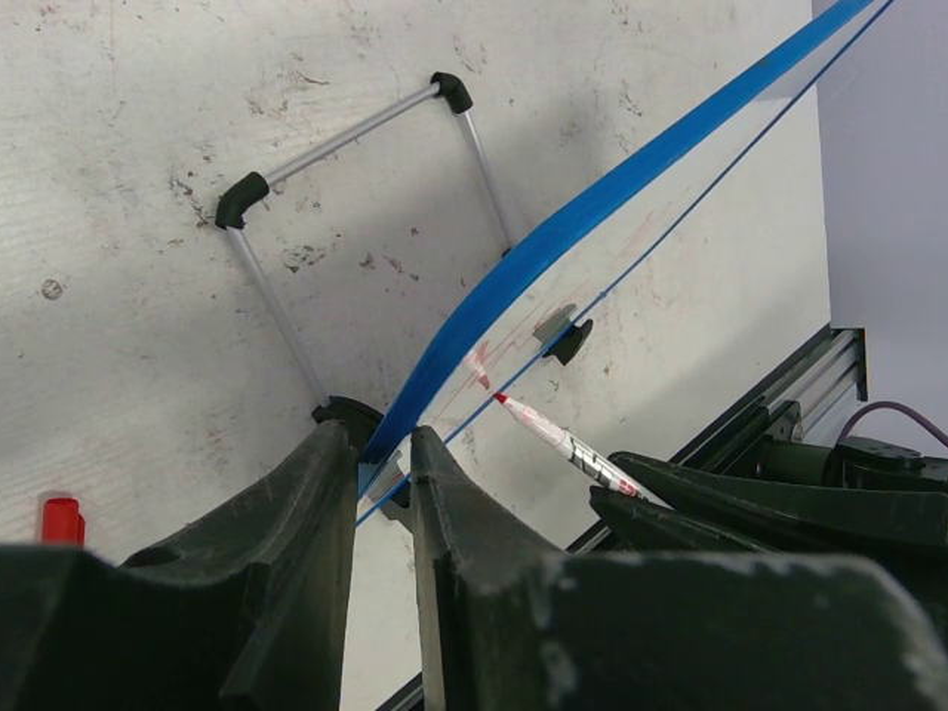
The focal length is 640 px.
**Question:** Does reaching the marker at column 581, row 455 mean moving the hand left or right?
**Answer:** My answer: right.

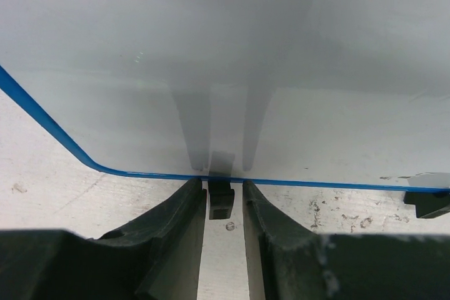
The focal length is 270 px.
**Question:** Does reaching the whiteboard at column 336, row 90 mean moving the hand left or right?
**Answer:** My answer: right.

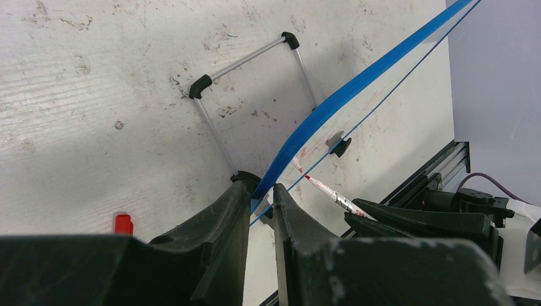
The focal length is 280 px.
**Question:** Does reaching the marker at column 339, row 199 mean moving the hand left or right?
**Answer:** My answer: right.

